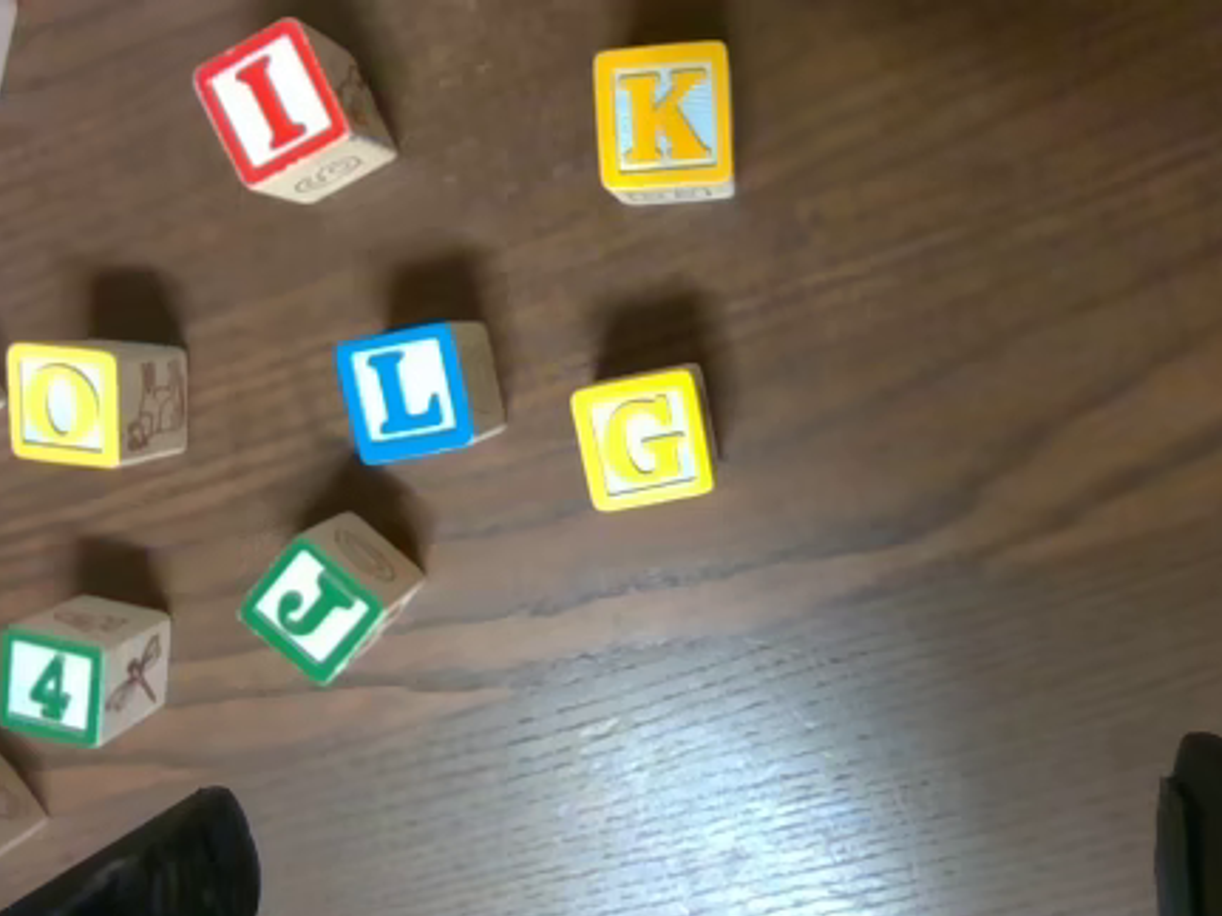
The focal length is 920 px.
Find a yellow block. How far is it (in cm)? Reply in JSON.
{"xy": [642, 412], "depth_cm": 21.9}
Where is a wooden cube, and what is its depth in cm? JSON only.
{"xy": [282, 89], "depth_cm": 21.2}
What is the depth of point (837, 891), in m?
0.27
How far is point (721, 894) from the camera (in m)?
0.28
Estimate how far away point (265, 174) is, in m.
0.22
